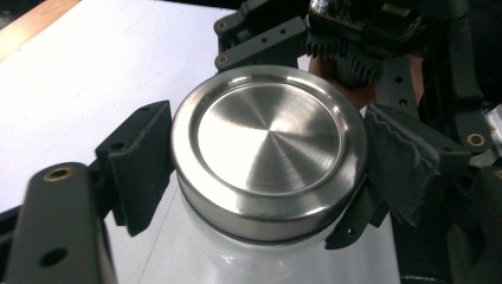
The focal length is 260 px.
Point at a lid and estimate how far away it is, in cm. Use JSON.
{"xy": [269, 146], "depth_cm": 8.7}
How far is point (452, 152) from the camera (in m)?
0.063
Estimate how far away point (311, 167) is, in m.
0.083
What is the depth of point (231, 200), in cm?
7.6
